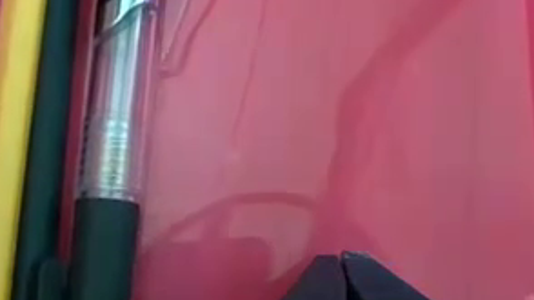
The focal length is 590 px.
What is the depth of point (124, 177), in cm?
10.0
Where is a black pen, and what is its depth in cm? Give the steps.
Location: (106, 217)
Edge pixels: (85, 118), (145, 122)
Size in pixels = sqrt((145 - 85)**2 + (122 - 118)**2) = 60 px
True size ~ 1.0 cm
Distance from the camera = focal length * true size / size in pixels = 590 * 1.0 / 60 = 9.8 cm
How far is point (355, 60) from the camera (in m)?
0.119
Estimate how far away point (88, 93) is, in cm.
10.4
